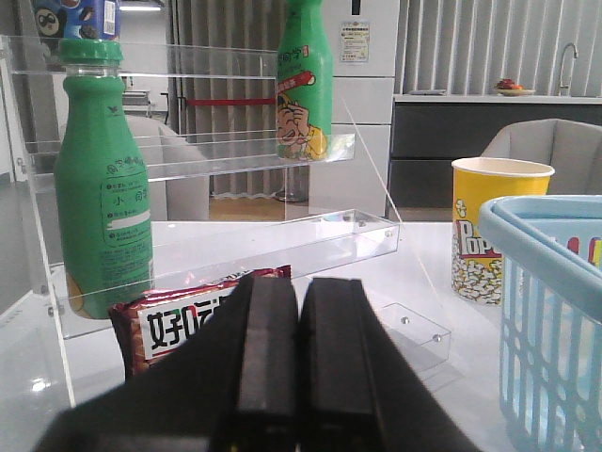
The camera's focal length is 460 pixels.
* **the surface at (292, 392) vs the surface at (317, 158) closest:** the surface at (292, 392)
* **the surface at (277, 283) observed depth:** 11.3 cm
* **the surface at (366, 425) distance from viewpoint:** 6.8 cm
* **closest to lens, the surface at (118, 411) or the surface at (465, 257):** the surface at (118, 411)
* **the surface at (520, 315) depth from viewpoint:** 34.0 cm
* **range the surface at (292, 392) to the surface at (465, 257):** 57.4 cm
